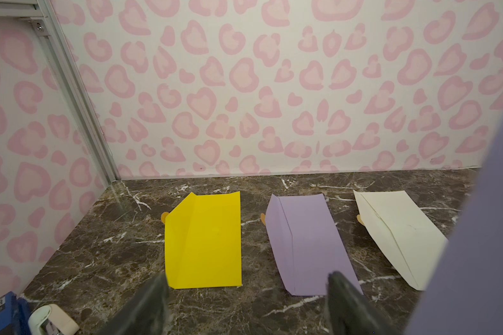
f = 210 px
**The arm must reach the purple envelope seen at (309, 252), starting from the cream envelope seen at (411, 241); which direction across the image is that, right or left?
[A] left [B] right**
A

**Tap the purple envelope seen at (309, 252) on its side farthest from the cream envelope seen at (411, 241). Does it scoot left or right as the camera sees it?
[A] left [B] right**
B

